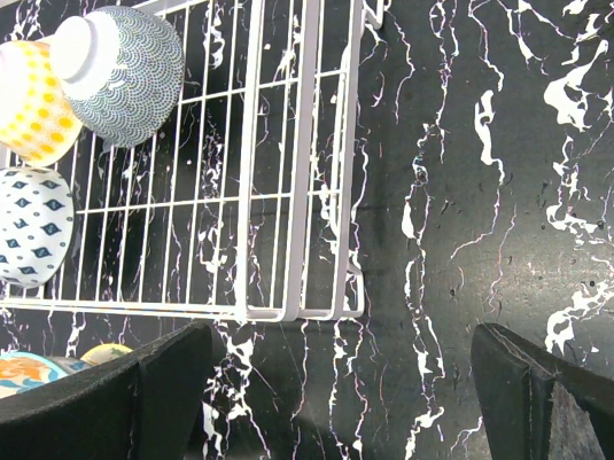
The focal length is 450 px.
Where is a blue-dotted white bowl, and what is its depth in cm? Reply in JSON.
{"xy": [35, 195], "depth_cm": 38.9}
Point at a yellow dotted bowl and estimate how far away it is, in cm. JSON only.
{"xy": [39, 126], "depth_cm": 39.7}
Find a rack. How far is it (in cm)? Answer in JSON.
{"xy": [170, 207], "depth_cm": 42.2}
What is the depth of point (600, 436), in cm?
7.3
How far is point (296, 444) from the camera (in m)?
0.350
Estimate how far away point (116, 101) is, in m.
0.344
